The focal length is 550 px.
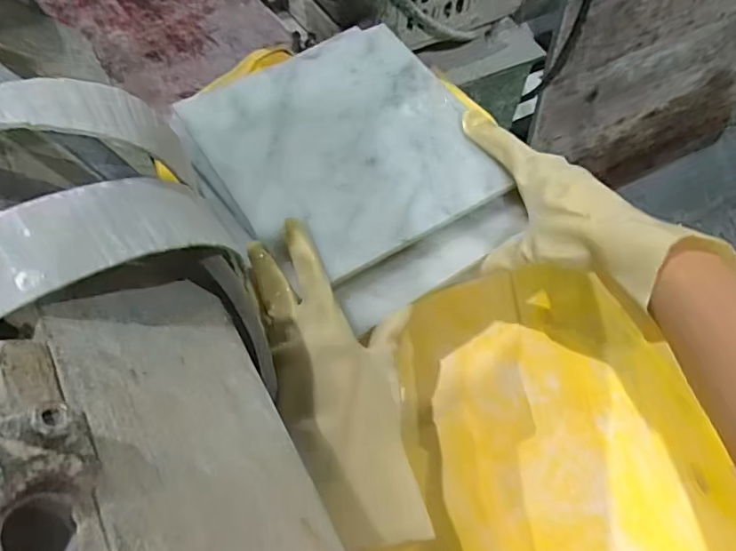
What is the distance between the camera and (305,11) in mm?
640

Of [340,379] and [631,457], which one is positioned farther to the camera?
[631,457]

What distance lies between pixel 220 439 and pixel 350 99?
315 millimetres

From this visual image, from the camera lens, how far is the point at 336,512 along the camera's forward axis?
0.283 m

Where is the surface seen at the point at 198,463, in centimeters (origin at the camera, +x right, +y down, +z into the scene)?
(-5.9, 6.5, 19.0)

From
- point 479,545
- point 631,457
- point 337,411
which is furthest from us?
point 631,457

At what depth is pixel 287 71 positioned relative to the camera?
0.455 m

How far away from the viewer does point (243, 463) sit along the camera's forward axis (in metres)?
0.202

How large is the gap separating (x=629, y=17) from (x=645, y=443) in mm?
929

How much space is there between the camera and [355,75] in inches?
17.88

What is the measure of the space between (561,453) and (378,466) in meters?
0.171

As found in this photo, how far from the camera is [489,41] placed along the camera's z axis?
0.659 meters

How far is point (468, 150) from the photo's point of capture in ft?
1.368

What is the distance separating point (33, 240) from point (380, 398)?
196 millimetres

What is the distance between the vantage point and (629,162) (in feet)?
4.688

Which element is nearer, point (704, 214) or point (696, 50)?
point (696, 50)

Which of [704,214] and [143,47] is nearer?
[143,47]

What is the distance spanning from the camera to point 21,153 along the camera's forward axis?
0.232m

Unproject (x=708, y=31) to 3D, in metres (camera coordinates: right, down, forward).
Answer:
(0.743, -0.533, 1.198)

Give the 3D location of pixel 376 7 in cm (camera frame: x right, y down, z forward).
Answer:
(0.8, -25.6, 52.3)

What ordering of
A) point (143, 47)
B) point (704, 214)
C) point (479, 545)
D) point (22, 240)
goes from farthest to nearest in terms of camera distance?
1. point (704, 214)
2. point (143, 47)
3. point (479, 545)
4. point (22, 240)

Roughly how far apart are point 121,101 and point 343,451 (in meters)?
0.202

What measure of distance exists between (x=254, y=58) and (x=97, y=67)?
280mm
